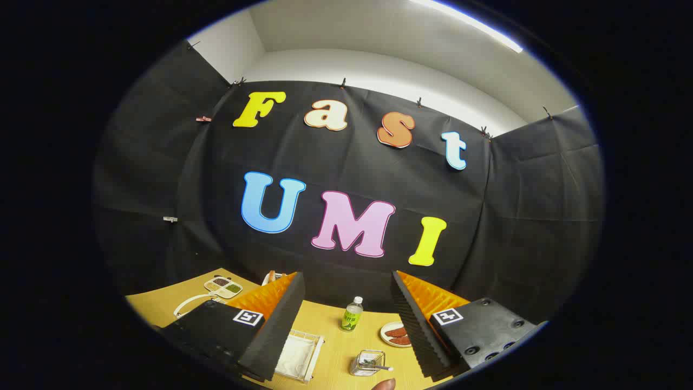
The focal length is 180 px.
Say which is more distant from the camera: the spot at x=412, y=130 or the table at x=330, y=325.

the spot at x=412, y=130

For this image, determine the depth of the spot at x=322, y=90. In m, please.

about 0.862 meters

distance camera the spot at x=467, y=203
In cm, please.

about 89.7 centimeters

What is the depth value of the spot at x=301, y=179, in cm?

about 81.9 centimeters

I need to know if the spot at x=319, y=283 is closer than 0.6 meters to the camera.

no

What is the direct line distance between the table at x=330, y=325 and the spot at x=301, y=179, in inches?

about 30.2 inches

